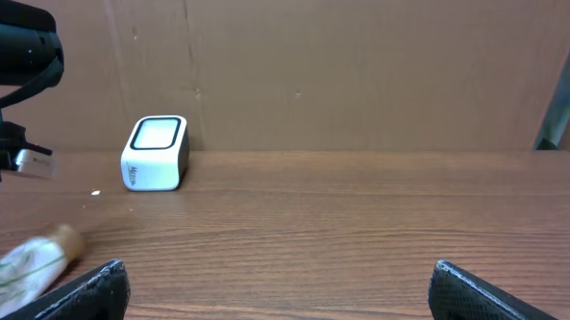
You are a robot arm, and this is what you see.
The spot at (514, 317) appears at a camera distance of 6.3 centimetres.
The spot at (209, 224) appears at a camera distance of 41.8 centimetres.
From where the picture was taken, the spot at (555, 176) is about 53.9 centimetres away.
From where the picture was taken, the spot at (378, 37) is about 55.7 centimetres away.
The photo places the spot at (421, 19) at a depth of 54.3 centimetres.
The z-distance from the camera to the spot at (279, 82) is 59.3 centimetres.
The distance from the camera to the spot at (239, 22) is 54.9 centimetres.
